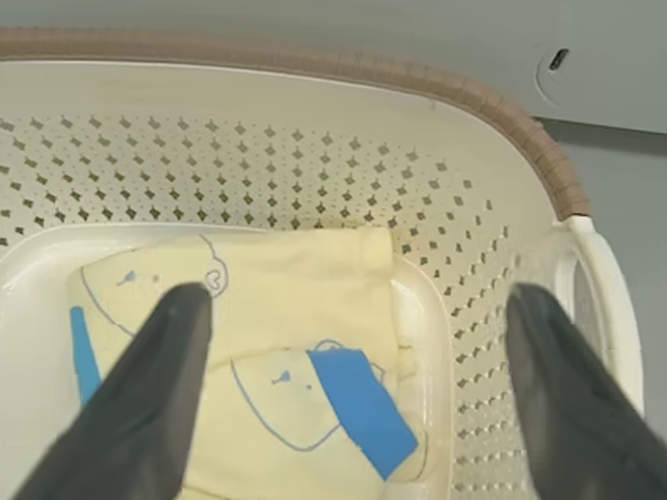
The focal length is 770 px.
The camera depth at point x=349, y=282 is 15.1 inches.
Of point x=444, y=246 and the white loop handle at x=601, y=260, the more distant from the viewpoint is point x=444, y=246.
The distance from the camera to point x=320, y=35 is 14.4 inches.
The camera depth at point x=303, y=323 is 14.6 inches.
Between point x=655, y=176 and point x=284, y=86, the one that lies farther from the camera is point x=655, y=176.
Point x=248, y=392 lies at roughly 13.7 inches from the camera.
